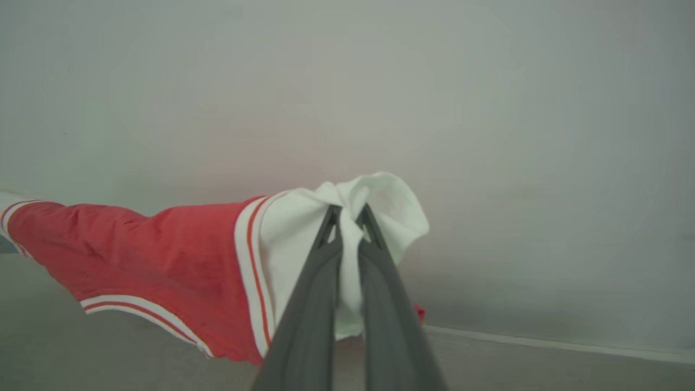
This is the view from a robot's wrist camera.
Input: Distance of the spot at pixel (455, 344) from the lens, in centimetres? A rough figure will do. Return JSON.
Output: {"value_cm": 25}
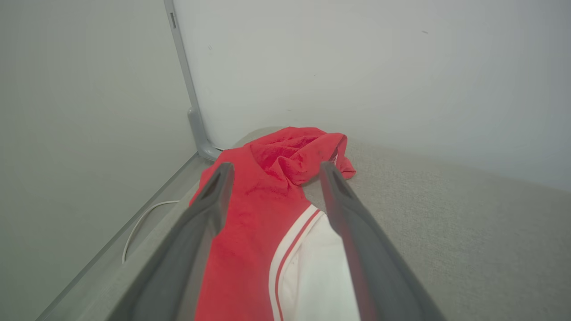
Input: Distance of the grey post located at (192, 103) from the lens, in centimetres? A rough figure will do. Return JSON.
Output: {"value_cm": 74}
